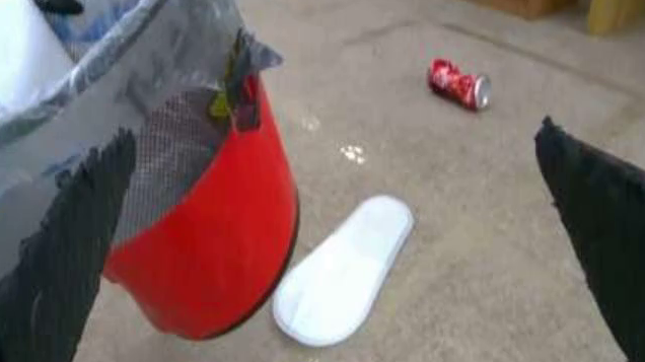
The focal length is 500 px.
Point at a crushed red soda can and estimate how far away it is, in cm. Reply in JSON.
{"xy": [455, 85], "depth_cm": 102.7}
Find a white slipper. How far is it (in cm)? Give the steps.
Location: (327, 296)
Edges: (321, 244), (375, 298)
Size in pixels = √((375 − 321)² + (298 − 244)²) = 76 px
Real size ≈ 9.7 cm
Distance = focal length × real size / size in pixels = 500 × 9.7 / 76 = 63.8 cm
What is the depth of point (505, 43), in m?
1.316
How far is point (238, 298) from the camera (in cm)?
41.2
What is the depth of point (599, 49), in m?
1.273
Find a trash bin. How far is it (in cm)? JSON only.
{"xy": [167, 68], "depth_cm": 31.2}
